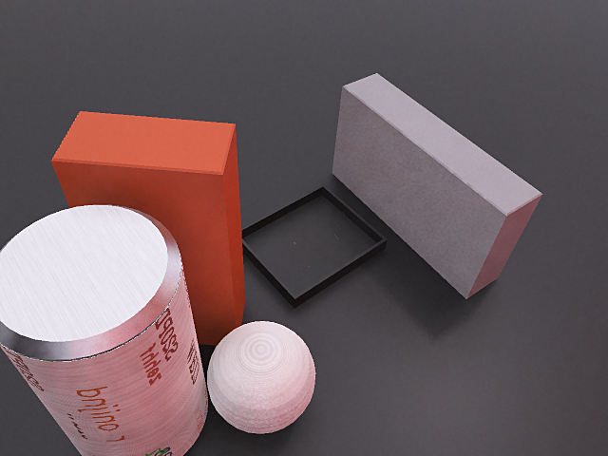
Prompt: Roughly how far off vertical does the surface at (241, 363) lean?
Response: 67 deg.

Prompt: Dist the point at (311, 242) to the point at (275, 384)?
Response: 0.131 m.

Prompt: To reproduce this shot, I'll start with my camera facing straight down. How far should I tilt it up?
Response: 42 deg.

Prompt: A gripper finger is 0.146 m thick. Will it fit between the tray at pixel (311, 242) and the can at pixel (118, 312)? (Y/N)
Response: N.

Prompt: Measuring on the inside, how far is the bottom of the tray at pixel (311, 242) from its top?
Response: 0.008 m.

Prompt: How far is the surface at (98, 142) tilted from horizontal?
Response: 0 deg.

